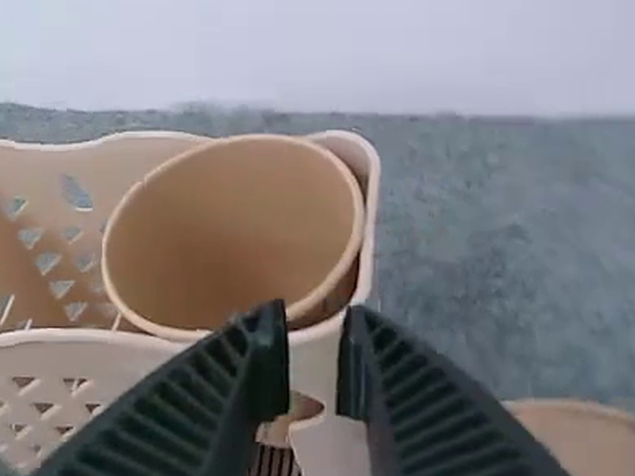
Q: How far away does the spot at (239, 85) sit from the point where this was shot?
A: About 488mm.
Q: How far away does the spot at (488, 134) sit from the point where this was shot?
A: About 432mm.
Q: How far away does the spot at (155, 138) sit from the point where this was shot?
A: About 243mm.
